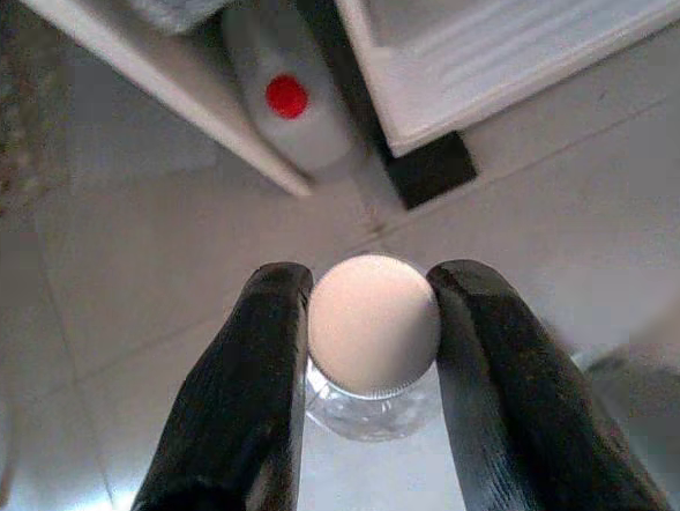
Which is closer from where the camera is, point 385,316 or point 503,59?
point 385,316

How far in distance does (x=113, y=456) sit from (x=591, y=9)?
3.084 feet

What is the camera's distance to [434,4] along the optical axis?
54.7 centimetres

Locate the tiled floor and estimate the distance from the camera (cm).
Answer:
(563,193), 62.4 cm

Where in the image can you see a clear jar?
(373,343)

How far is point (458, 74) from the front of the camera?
57.9cm

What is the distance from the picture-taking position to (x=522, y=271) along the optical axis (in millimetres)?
630

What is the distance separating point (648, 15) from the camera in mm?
546

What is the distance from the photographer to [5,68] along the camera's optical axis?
34.96 inches

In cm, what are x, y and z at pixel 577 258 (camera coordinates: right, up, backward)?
(31.1, -0.4, -61.5)

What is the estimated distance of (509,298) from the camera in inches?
3.14

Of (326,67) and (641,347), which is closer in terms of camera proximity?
(326,67)

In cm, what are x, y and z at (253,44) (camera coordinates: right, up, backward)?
(-8.6, 21.0, -46.4)

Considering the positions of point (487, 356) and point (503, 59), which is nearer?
point (487, 356)

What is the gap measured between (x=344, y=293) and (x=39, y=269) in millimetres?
930

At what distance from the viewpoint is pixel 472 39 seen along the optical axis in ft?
1.889

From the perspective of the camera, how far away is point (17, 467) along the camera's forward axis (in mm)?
820

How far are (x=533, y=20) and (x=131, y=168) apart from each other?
2.157 ft
